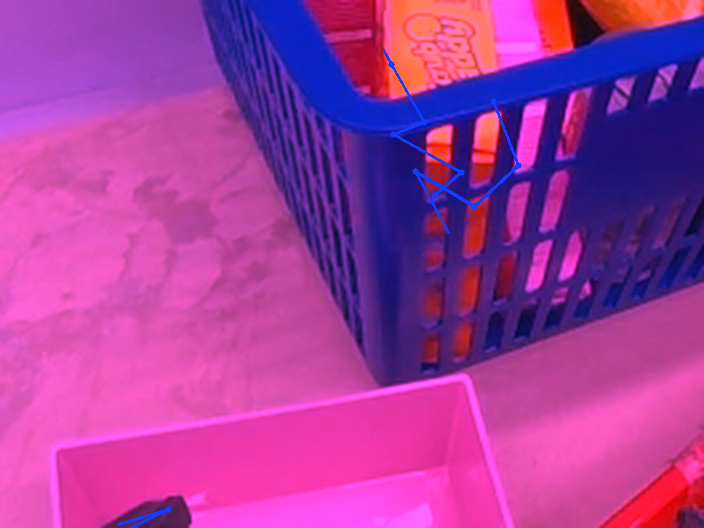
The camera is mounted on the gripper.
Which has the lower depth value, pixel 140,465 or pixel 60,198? pixel 140,465
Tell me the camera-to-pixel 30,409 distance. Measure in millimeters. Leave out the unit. 457
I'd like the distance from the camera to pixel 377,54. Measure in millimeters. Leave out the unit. 414
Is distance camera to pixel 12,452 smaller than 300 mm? no
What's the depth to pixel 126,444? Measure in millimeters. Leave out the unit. 369
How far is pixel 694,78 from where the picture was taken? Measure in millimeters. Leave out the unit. 345
